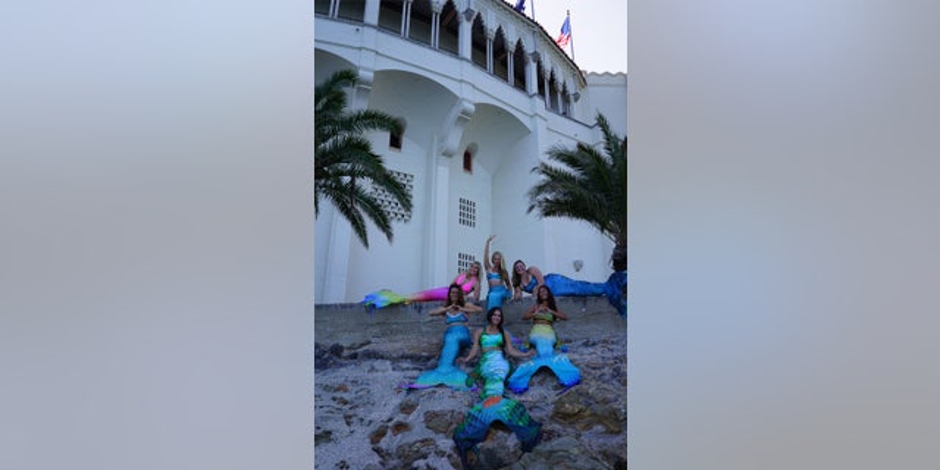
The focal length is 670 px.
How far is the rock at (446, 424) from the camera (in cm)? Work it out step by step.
Opposite edges: (423, 415), (462, 420)
Real size ≈ 25.8 cm
Size in pixels = √((462 - 423)² + (420 - 415)²) = 39 px
Distance from the camera = focal length · real size / size in pixels = 670 · 25.8 / 39 = 443.2 cm
